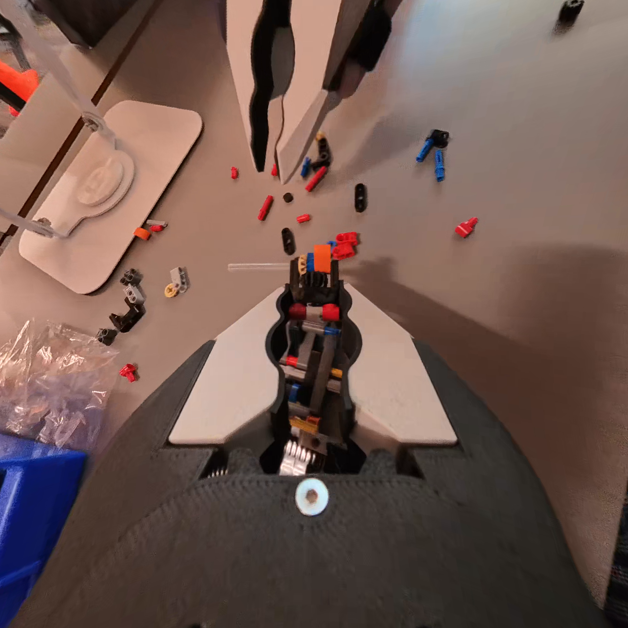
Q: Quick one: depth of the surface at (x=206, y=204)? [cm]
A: 24.9
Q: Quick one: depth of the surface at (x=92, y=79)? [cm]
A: 37.5
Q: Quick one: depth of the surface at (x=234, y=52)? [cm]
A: 14.8
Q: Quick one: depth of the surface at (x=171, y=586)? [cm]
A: 3.9
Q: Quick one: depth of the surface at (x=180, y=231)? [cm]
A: 24.9
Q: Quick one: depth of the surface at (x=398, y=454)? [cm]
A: 6.3
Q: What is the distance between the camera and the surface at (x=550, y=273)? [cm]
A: 15.7
